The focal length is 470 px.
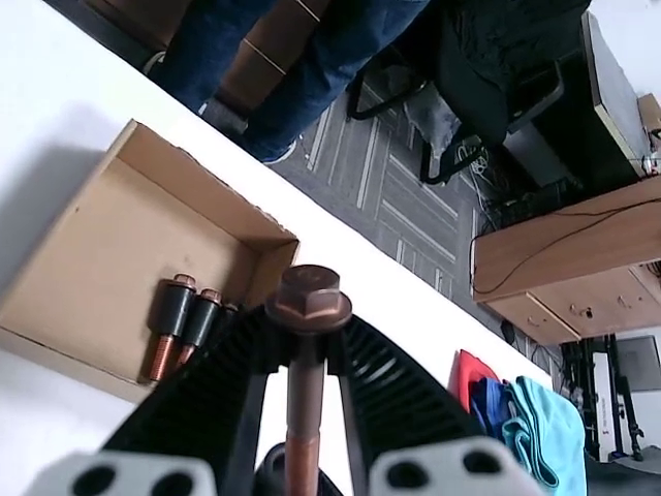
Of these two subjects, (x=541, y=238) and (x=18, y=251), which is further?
(x=541, y=238)

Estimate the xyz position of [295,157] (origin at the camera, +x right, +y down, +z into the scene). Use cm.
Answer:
(-12.4, -32.9, 166.5)

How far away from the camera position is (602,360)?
2956 millimetres

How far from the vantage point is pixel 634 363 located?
111.59 inches

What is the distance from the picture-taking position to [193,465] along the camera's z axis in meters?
0.073

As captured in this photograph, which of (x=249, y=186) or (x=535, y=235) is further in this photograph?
(x=535, y=235)

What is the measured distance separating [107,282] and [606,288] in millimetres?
2146

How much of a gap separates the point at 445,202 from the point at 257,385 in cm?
227.5

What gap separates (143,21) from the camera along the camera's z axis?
4.040ft

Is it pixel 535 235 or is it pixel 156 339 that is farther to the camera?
pixel 535 235

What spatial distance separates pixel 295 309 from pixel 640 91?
2922 mm

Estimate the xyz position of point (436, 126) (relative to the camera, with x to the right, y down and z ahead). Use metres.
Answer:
(0.533, -0.621, 2.359)

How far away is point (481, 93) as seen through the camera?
182.5 cm

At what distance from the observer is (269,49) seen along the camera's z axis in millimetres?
1250

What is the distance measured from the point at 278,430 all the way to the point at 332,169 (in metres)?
1.460

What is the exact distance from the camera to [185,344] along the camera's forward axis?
34.2 cm

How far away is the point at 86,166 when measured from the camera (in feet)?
1.151
